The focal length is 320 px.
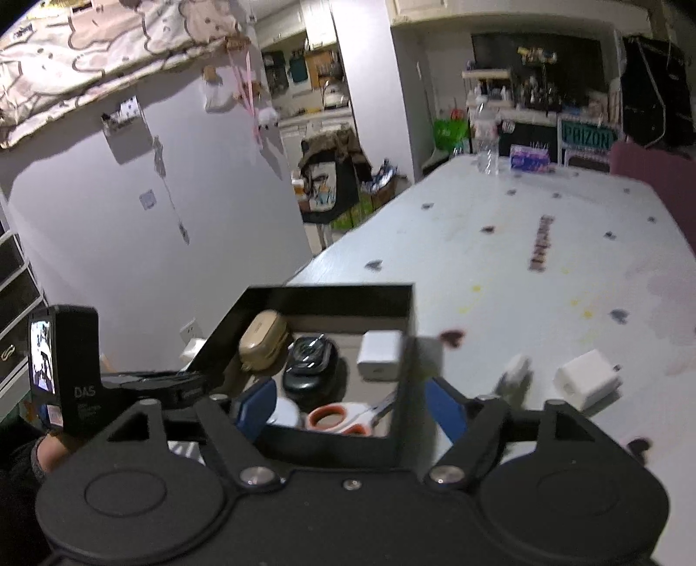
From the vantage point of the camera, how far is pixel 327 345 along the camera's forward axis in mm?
311

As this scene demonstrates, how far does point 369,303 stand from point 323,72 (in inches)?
98.43

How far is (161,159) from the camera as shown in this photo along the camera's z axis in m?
0.88

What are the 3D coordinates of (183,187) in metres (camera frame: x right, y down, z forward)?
(-0.607, -0.403, 0.979)

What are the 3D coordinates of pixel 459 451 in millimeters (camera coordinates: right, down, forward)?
(23, 32, 63)

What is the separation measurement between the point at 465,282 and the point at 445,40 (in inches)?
92.69

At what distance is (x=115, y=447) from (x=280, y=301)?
32.1cm

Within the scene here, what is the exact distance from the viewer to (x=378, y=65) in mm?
1737

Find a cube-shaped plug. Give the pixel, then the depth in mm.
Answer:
[587, 383], 224 mm

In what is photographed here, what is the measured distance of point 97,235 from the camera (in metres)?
0.76

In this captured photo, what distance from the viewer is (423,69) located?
189.5cm

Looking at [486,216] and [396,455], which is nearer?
[396,455]

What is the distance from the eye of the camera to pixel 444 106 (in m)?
2.09

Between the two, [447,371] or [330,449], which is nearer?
[330,449]

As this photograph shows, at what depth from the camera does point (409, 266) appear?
1.573 ft

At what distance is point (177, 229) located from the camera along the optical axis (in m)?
1.00

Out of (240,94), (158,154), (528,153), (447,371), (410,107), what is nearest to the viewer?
(447,371)

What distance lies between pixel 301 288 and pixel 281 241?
3.737ft
